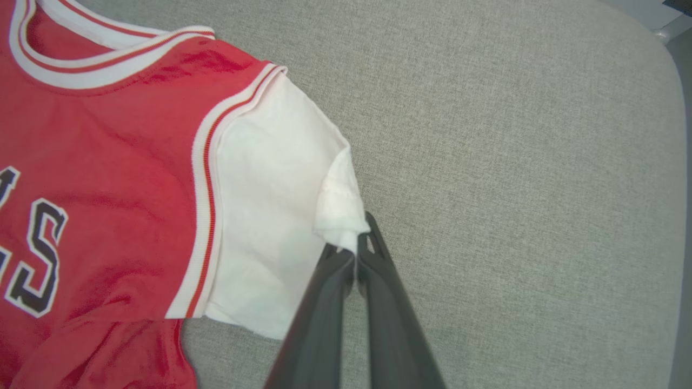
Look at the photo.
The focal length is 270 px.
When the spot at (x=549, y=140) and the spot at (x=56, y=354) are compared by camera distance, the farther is the spot at (x=549, y=140).
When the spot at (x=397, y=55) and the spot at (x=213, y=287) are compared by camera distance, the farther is the spot at (x=397, y=55).
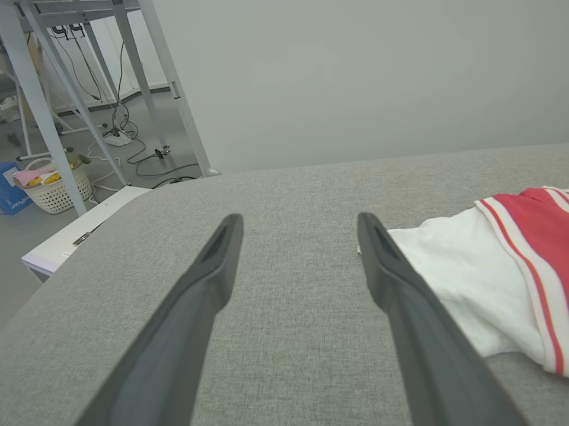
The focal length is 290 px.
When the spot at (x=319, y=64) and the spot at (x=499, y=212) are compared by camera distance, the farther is the spot at (x=319, y=64).
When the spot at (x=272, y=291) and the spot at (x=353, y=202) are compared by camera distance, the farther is the spot at (x=353, y=202).
